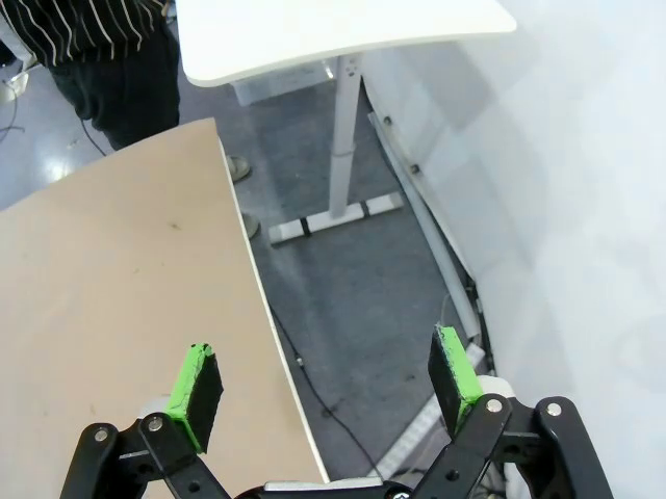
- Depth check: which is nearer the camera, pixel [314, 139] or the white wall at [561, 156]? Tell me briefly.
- Looks like the white wall at [561, 156].
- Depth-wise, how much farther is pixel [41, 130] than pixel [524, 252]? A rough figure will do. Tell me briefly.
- 61 cm.
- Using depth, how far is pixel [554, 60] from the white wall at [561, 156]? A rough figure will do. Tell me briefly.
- Close to 21 cm.
